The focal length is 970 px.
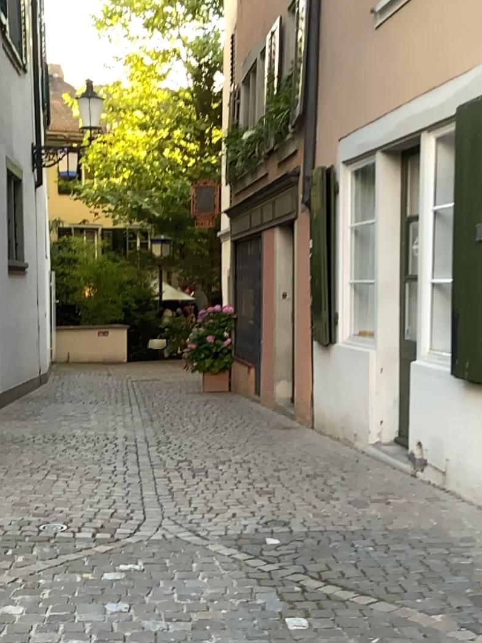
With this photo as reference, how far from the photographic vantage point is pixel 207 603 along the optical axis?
12.2 feet

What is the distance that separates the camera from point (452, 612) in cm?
362

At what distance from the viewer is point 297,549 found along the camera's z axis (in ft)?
14.8

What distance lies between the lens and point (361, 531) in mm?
4865

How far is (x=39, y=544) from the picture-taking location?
14.9ft

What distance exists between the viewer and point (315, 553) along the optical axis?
14.6ft
